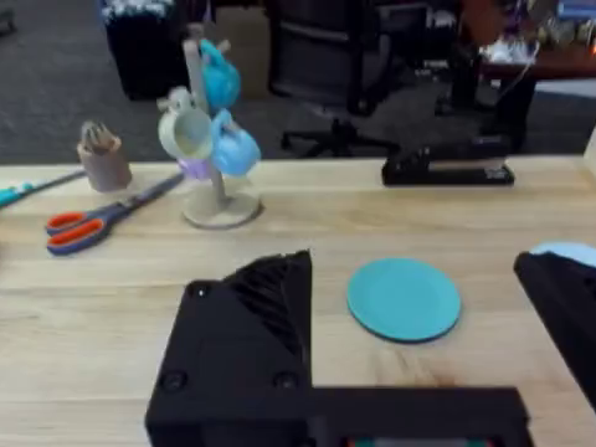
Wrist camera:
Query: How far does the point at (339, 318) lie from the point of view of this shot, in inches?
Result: I'd say 17.8 inches.
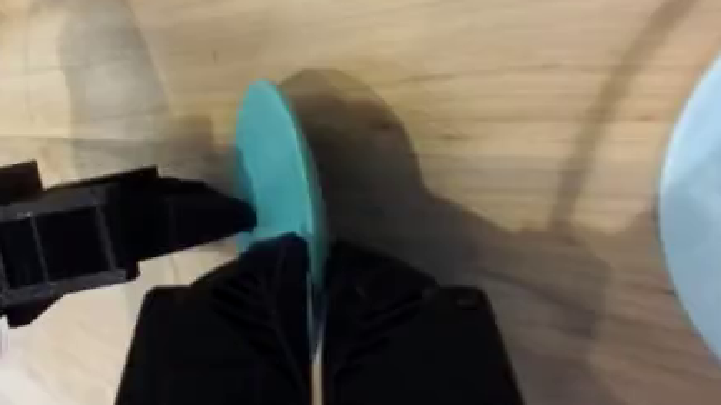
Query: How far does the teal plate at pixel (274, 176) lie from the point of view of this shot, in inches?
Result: I'd say 8.7 inches.
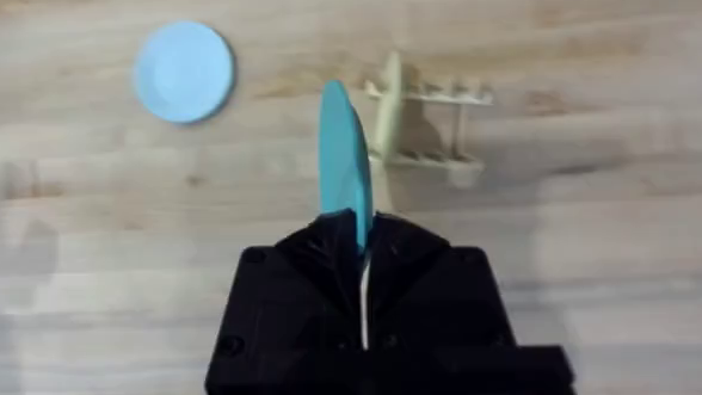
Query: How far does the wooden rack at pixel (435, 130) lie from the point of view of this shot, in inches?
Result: I'd say 17.9 inches.
